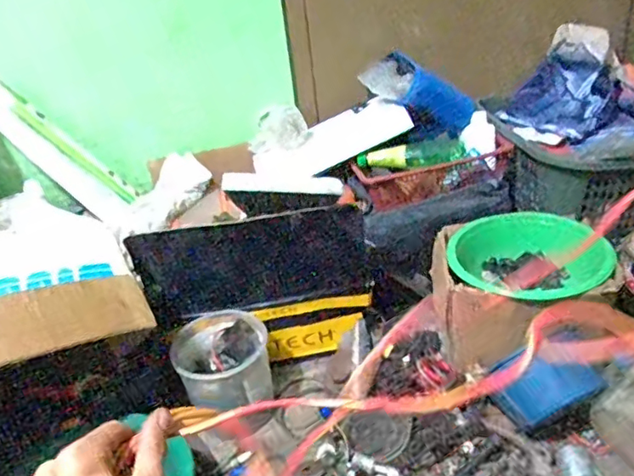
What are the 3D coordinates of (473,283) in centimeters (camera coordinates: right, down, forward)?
(27.2, 7.9, 97.4)

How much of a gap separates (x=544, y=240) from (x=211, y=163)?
73.5 centimetres

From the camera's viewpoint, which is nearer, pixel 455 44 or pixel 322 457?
pixel 322 457

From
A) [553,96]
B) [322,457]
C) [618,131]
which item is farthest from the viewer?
[553,96]

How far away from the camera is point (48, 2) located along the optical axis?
1.12 meters

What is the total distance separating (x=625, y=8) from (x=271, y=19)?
33.95 inches

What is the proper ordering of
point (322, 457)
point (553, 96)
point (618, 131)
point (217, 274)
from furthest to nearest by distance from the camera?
point (553, 96), point (618, 131), point (217, 274), point (322, 457)

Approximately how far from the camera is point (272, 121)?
3.953 ft

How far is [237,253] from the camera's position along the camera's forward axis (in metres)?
1.05

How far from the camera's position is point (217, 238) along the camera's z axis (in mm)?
1032

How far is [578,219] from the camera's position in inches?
43.97

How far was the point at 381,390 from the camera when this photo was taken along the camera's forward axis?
1008mm

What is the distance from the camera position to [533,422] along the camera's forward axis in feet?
2.97

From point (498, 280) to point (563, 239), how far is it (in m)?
0.15

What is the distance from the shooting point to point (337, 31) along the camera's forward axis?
133.0 centimetres

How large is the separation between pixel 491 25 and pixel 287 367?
89.1cm

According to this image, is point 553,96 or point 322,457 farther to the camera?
point 553,96

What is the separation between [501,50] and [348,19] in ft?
1.20

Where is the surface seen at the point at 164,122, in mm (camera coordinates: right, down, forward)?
(-348, -263, 1282)

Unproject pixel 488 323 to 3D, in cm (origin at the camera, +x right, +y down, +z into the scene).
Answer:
(29.7, 14.8, 97.5)

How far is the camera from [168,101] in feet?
4.15

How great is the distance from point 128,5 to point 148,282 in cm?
60.0
